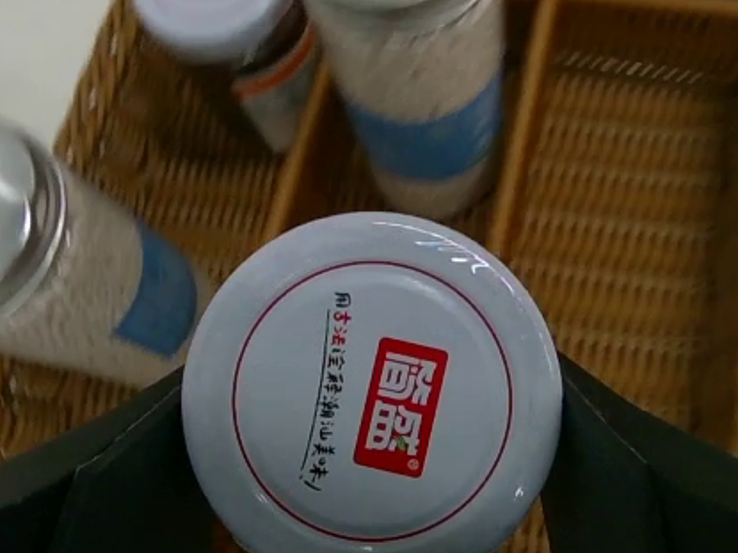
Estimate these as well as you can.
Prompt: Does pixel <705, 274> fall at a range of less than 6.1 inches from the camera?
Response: no

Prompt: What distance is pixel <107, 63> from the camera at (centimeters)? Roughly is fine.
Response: 31 centimeters

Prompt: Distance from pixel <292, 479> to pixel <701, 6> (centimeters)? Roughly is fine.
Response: 26 centimeters

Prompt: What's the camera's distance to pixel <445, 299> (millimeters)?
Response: 106 millimeters

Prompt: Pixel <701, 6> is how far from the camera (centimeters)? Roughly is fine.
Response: 27 centimeters

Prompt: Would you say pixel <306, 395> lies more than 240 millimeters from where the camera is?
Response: no

